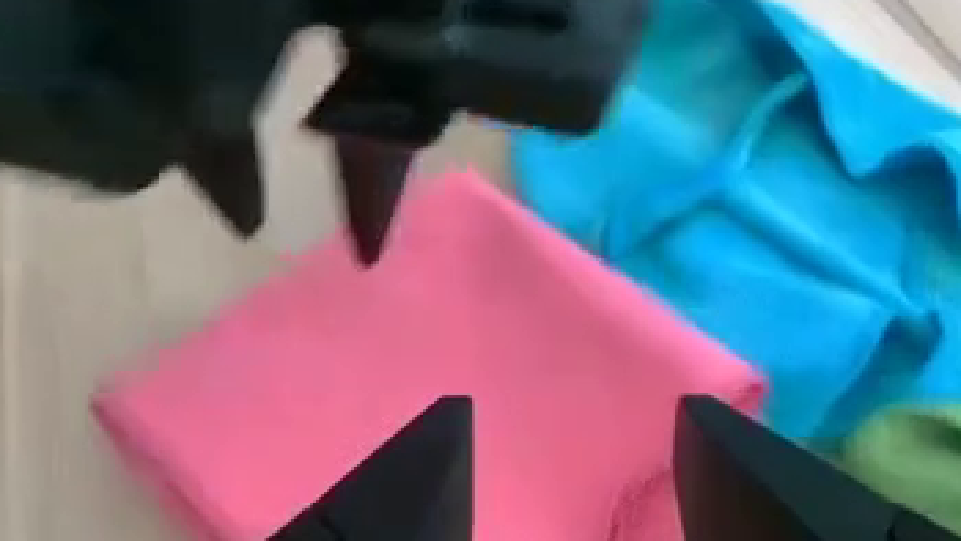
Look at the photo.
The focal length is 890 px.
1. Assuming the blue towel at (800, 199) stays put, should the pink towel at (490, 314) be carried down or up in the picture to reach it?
up
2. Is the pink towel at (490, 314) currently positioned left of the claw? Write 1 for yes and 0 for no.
1
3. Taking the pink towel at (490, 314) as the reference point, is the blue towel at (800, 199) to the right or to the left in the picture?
right
